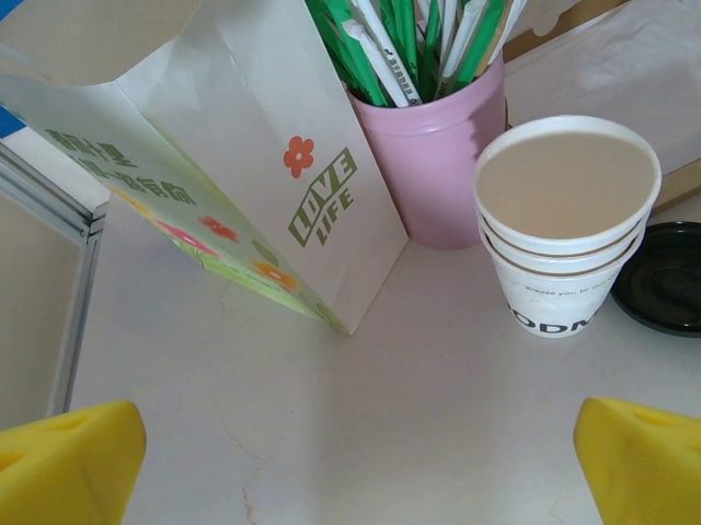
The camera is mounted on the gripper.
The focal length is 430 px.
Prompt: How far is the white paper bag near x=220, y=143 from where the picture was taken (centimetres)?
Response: 21.3 cm

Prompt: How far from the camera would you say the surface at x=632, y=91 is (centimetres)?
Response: 37.8 cm

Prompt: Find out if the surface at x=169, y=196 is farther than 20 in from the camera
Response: No

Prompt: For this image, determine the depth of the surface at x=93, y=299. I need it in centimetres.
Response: 51.8 cm

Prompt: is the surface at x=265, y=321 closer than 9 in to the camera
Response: No

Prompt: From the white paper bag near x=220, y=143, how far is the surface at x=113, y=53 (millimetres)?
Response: 57 mm

